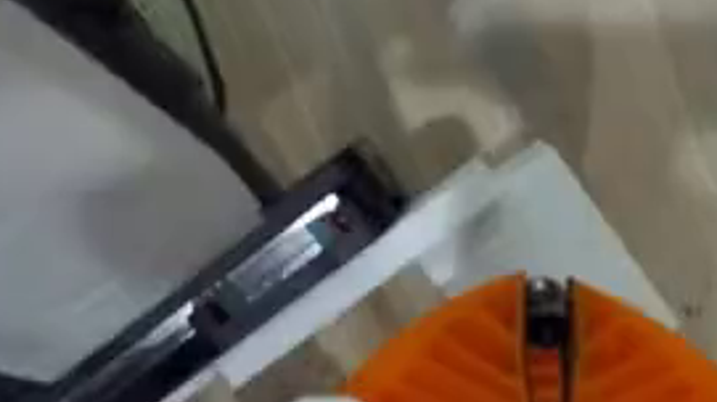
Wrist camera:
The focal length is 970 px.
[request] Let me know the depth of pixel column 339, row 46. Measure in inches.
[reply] 15 inches
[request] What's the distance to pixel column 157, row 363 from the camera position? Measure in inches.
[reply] 8 inches
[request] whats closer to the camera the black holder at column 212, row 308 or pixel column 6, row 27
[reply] Pixel column 6, row 27
